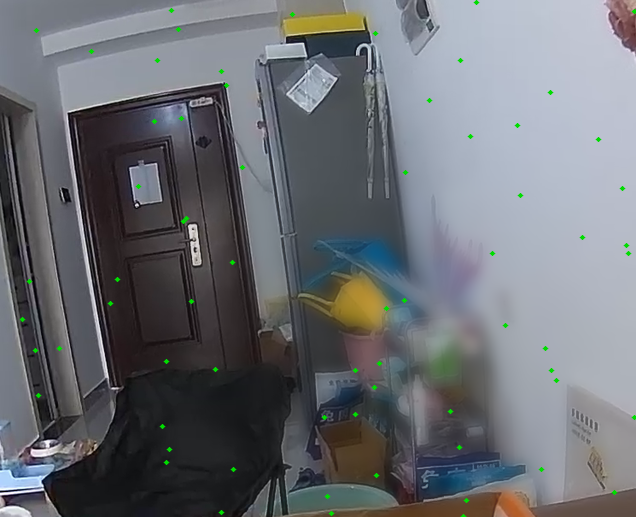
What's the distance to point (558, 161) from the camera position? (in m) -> 1.30
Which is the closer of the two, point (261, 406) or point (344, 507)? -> point (261, 406)
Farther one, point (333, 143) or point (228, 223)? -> point (228, 223)
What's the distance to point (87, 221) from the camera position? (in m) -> 4.45
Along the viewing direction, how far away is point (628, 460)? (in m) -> 1.04
